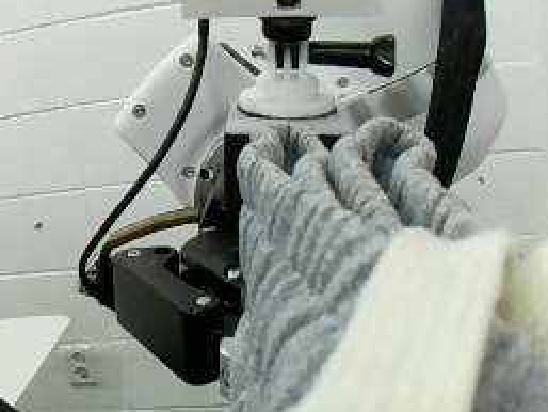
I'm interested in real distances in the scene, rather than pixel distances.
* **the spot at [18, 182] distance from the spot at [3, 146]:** 0.09 meters
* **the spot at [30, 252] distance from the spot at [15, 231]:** 0.06 meters
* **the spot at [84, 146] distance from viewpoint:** 1.73 meters
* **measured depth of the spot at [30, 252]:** 1.79 meters
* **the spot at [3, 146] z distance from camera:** 1.73 meters
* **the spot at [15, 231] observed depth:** 1.78 meters
